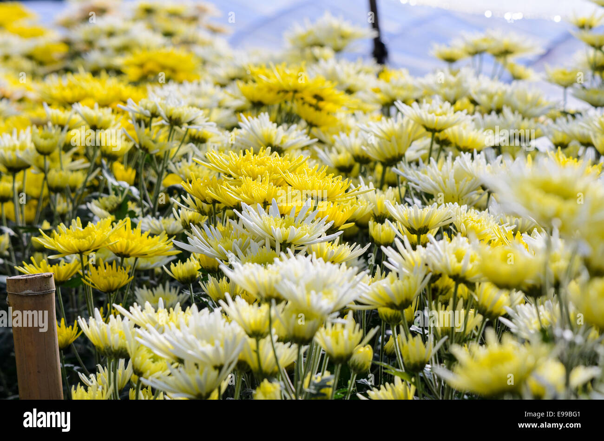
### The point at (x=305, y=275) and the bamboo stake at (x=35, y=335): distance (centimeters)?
About 30.8cm.

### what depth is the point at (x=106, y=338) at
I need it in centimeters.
About 80.9cm.

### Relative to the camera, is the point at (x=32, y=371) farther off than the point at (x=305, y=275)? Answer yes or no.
Yes.

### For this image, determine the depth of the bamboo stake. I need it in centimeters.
About 82.0cm.

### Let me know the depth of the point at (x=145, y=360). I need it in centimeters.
About 79.7cm.

